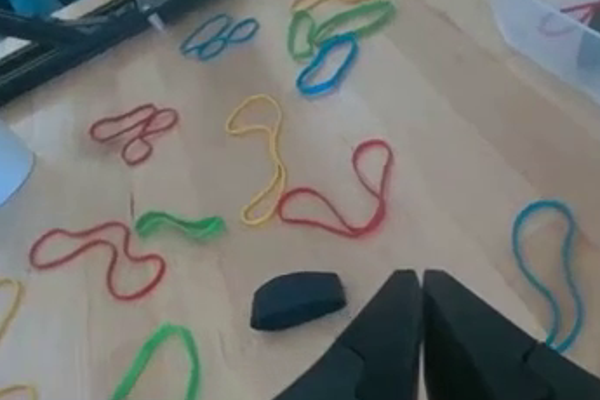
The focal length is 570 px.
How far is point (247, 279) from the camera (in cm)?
34.7
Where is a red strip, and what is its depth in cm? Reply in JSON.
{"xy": [89, 246], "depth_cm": 41.5}
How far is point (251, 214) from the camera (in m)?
0.383
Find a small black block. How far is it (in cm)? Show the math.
Location: (298, 298)
Edges: (250, 313), (339, 283)
Apparent size = √((339 − 250)² + (313 − 283)²) = 94 px
True size ≈ 5.1 cm
Depth = focal length × true size ÷ apparent size = 570 × 5.1 ÷ 94 = 30.9 cm
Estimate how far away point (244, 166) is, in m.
0.419
